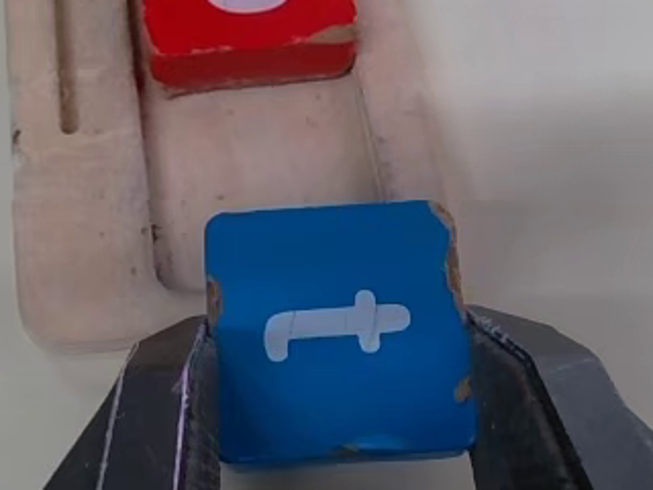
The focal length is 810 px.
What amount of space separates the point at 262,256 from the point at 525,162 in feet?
0.17

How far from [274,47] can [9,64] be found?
0.133ft

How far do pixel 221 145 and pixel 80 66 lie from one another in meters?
0.02

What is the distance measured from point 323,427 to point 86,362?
0.131 ft

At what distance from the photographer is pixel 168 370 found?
0.257 feet

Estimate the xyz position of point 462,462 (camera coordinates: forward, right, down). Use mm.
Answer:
(107, 18, 29)

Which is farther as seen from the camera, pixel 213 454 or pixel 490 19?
pixel 490 19

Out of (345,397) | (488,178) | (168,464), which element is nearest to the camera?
(168,464)

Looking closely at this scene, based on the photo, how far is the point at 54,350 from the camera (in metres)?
0.11

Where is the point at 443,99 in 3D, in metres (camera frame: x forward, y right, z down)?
(0.133, 0.019, -0.023)

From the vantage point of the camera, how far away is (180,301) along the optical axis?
0.360 ft

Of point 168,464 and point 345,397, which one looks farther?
point 345,397

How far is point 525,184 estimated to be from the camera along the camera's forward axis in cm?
12.8

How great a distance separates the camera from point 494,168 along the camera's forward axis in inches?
5.07

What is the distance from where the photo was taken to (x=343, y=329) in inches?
3.68

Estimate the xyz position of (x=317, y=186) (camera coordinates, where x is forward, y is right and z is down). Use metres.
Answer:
(0.123, -0.002, -0.009)

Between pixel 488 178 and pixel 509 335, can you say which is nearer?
pixel 509 335

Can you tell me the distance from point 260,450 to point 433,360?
2.2 cm

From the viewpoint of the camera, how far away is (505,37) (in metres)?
0.14

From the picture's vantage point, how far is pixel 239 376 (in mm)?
91

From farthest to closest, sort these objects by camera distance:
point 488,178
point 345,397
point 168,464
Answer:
point 488,178 > point 345,397 > point 168,464

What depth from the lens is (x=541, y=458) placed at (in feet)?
0.23
